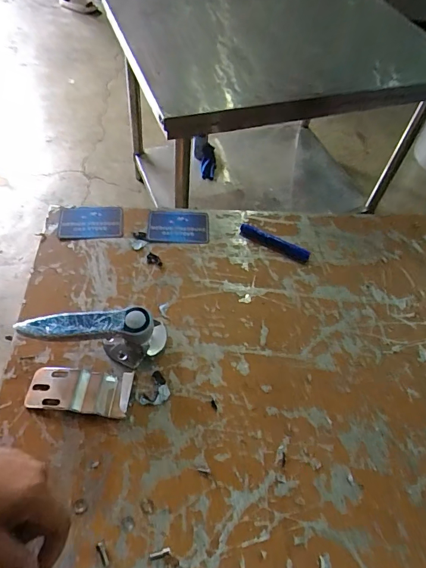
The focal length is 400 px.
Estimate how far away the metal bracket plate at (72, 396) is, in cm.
53.7
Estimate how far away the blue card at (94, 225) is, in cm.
72.4
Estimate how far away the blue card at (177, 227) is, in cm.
73.2
